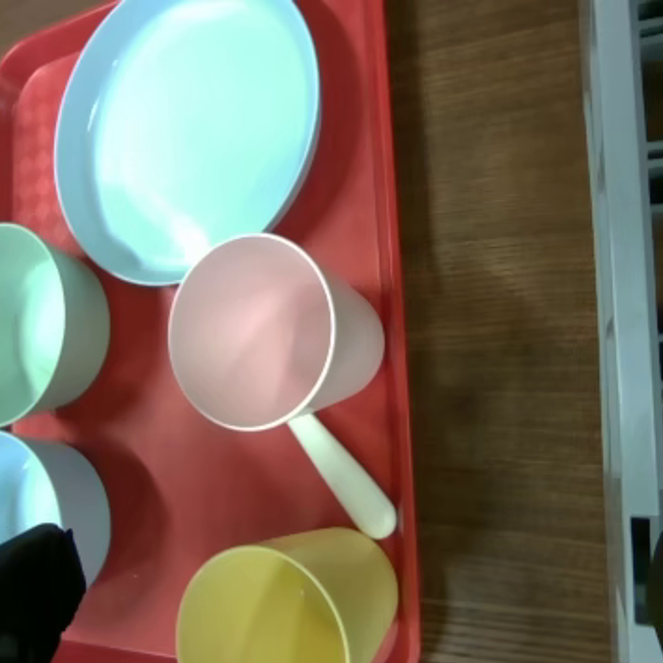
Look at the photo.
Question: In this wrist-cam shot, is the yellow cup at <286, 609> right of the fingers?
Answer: no

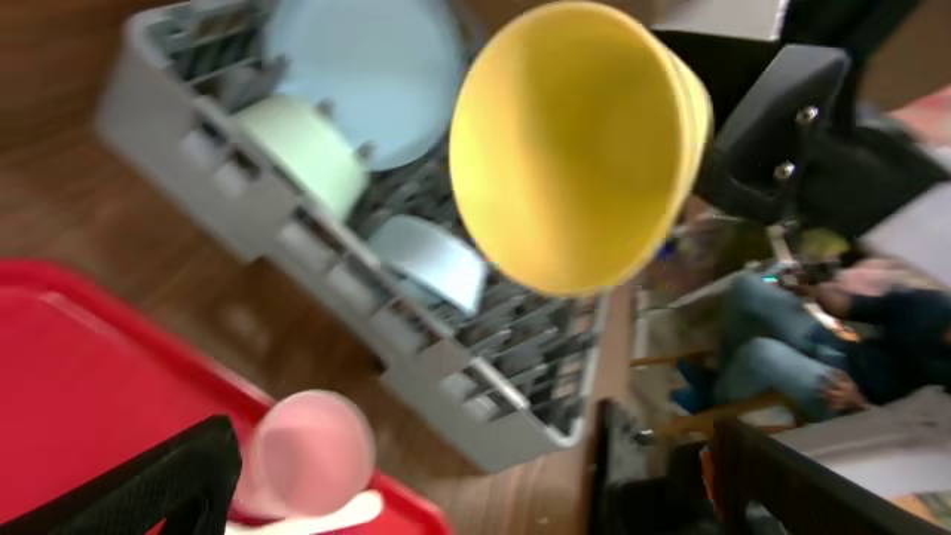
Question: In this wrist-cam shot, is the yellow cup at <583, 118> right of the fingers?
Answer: yes

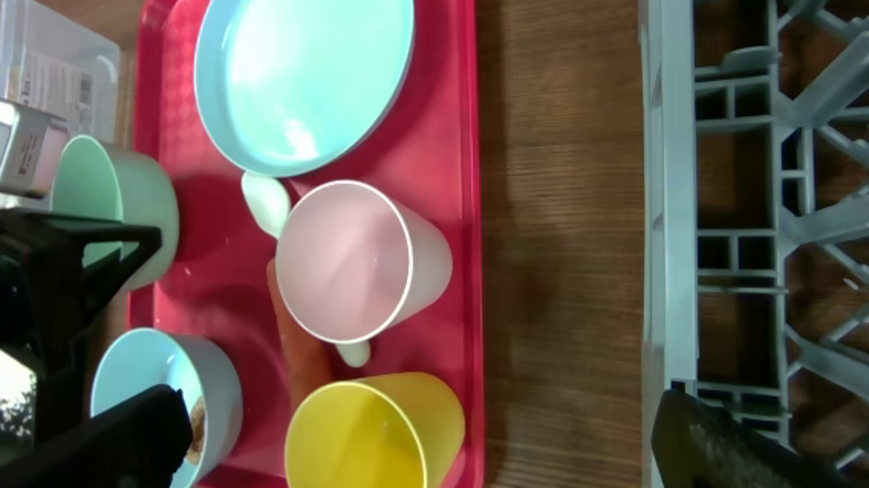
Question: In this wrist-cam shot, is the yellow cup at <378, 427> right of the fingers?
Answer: no

